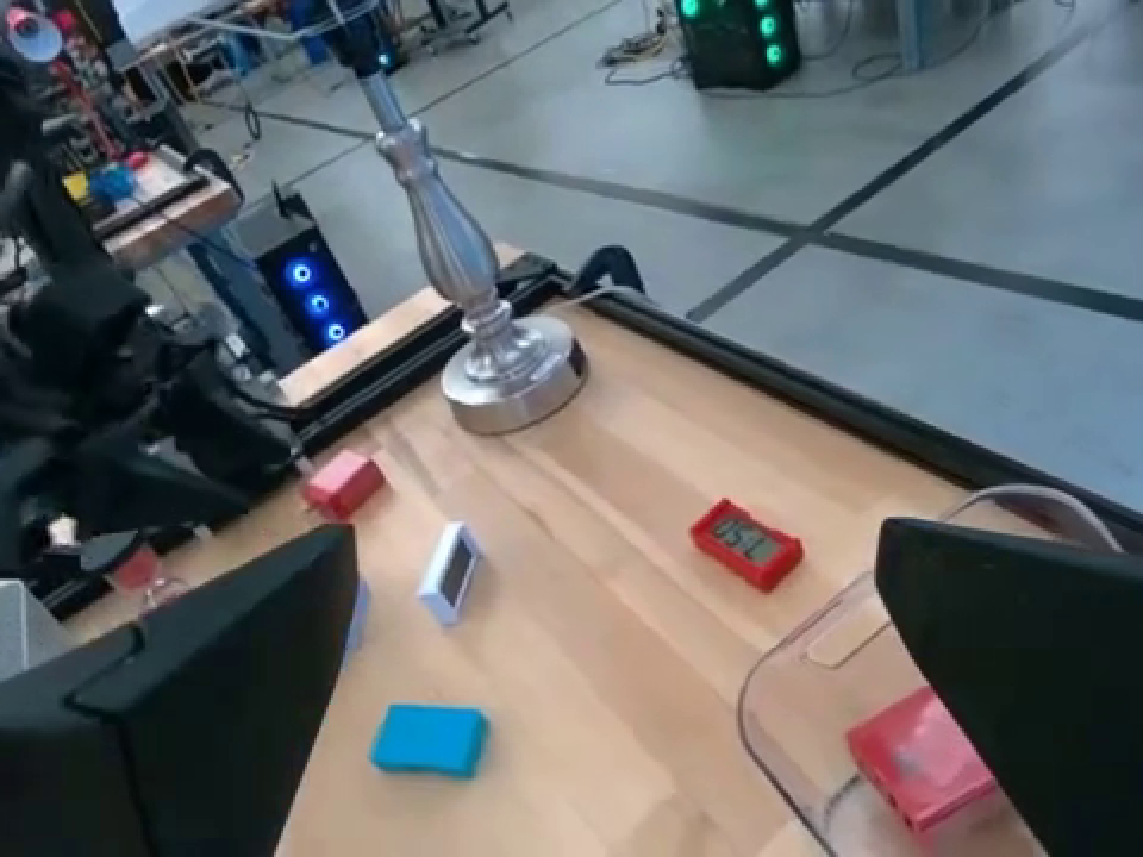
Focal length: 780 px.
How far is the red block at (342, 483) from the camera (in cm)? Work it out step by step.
Real size ~ 6.0 cm
Edge pixels: (316, 510), (368, 458)
Size in the image = sqrt((368 - 316)**2 + (510 - 458)**2) = 74 px
Depth = focal length * real size / size in the image = 780 * 6.0 / 74 = 63.2 cm
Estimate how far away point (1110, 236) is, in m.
1.862
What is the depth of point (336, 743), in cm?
47.6
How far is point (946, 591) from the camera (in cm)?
9.2
